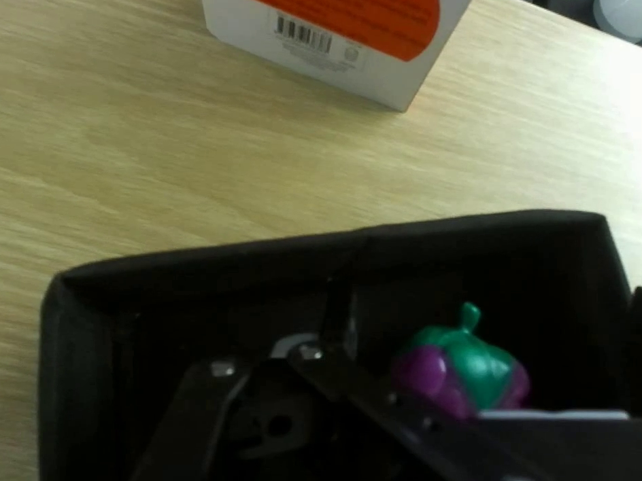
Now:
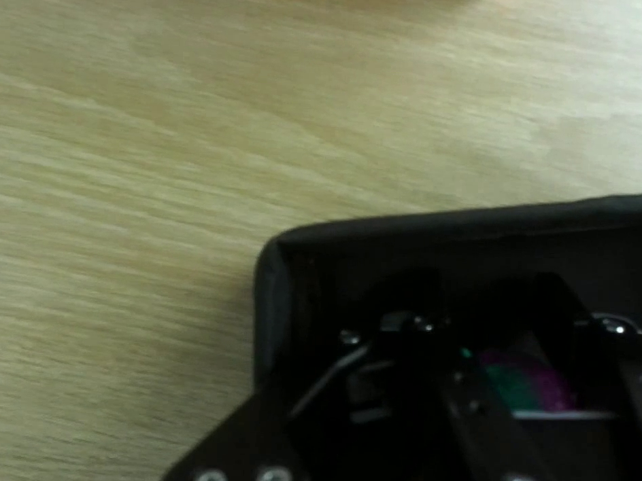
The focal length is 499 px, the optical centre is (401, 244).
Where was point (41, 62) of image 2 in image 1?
out of view
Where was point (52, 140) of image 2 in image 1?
out of view
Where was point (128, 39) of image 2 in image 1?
[83, 129]
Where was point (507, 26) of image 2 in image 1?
[418, 139]
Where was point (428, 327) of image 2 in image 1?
on the gripper
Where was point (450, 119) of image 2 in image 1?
[369, 211]
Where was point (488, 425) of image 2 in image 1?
on the gripper
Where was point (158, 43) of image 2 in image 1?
[111, 134]
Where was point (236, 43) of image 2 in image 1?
[182, 138]
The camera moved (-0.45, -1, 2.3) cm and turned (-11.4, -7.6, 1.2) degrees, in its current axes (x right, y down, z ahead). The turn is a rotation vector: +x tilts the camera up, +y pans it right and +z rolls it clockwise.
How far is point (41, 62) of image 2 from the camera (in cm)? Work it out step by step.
Same point in image 1: out of view, so can't triangulate
Depth by eye ~ 16.4 cm
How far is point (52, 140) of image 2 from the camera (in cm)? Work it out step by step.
Same point in image 1: out of view, so can't triangulate
Depth by eye ~ 16.4 cm
